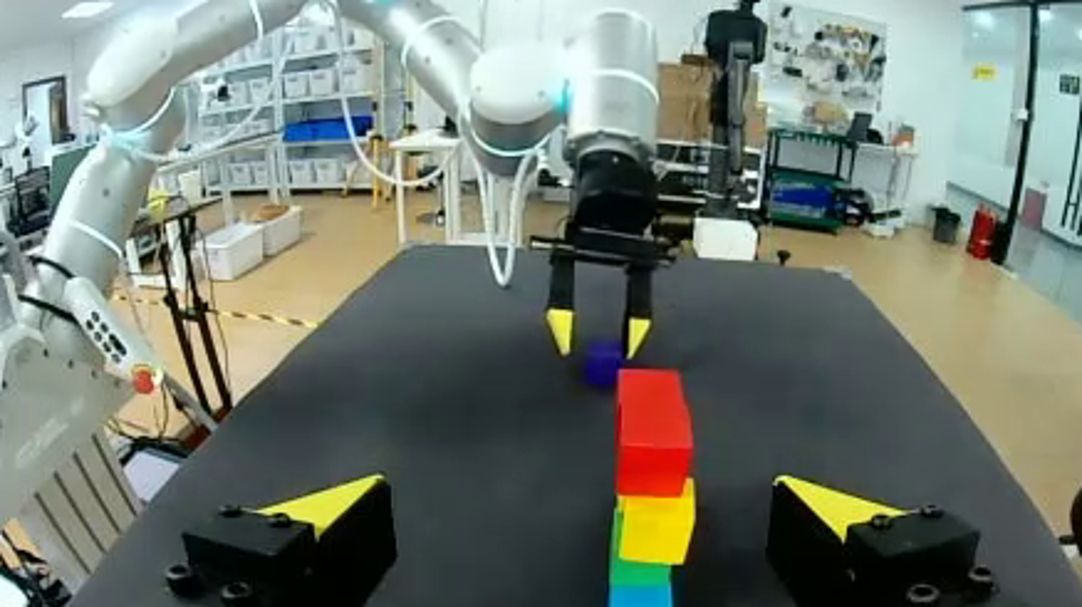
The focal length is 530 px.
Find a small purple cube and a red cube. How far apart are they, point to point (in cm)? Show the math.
Small purple cube: at (602, 358), depth ≈ 45.1 cm
Red cube: at (652, 412), depth ≈ 22.8 cm
Gap in the image plane ≈ 2.1 cm
Depth gap = 45.1 - 22.8 = 22.3 cm
Straight-line distance = √(gap in the image plane² + depth gap²) = √(2.1² + 22.3²) = 22.4 cm
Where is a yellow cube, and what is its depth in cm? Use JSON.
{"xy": [659, 524], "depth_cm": 20.8}
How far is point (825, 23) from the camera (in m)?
3.865
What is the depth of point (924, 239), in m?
3.994
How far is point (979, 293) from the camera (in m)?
2.841
